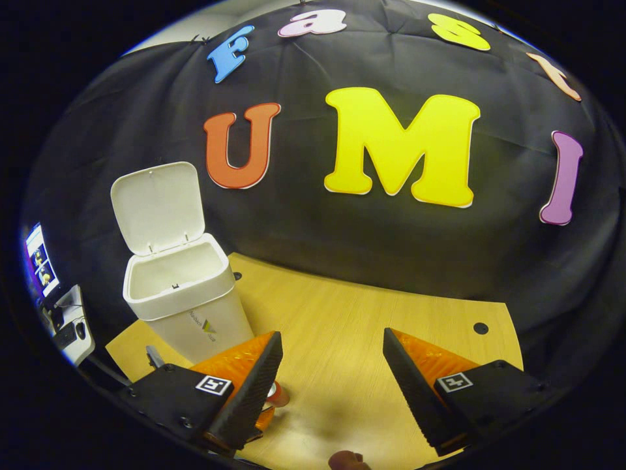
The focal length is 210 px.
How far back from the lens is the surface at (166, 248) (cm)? 37.3
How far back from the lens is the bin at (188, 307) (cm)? 25.2
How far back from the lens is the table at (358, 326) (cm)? 47.8
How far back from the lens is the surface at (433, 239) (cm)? 43.8
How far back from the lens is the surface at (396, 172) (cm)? 40.7
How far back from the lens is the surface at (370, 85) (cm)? 35.4
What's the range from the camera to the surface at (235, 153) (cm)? 58.4
